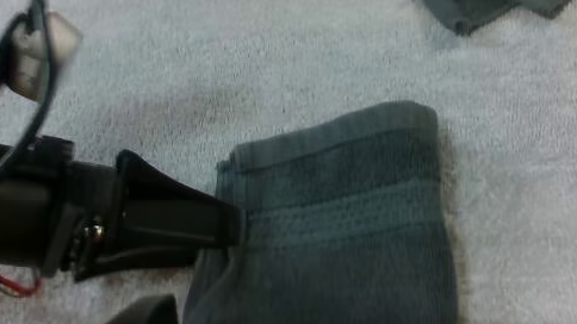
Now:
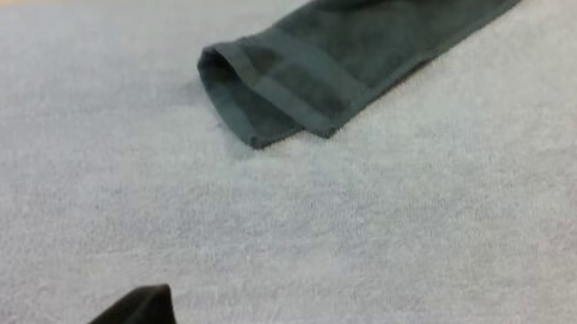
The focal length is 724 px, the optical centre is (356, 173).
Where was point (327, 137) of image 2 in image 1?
[551, 17]
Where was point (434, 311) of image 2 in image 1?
out of view
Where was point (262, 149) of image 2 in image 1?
[469, 35]
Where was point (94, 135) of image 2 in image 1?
[269, 12]
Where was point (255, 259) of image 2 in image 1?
[471, 191]
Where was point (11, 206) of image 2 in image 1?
[192, 106]
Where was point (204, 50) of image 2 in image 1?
out of view
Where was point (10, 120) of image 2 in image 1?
out of view
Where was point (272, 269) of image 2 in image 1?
[493, 207]
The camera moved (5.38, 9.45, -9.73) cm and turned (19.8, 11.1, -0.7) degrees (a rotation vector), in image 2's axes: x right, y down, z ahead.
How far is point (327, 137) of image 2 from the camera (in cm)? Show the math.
Same point in image 1: (551, 17)
Lens distortion: small
Corrected for the turn = (551, 17) rotated by (-19.8, -11.1, 0.7) degrees = (404, 273)
Disparity in y = 273 - 137 = 136 px
Pixels from centre = 273 - 173 = 100 px
Depth = (focal length × move down - pixels from centre × move ahead) / disparity = (724 × 9.45 - 100 × (-9.73)) / 136 = (6841.8 - (-973)) / 136 = 7814.8 / 136 = 57.5 cm
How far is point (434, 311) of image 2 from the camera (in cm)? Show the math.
Same point in image 1: out of view, so can't triangulate
Depth by eye ≈ 44.6 cm
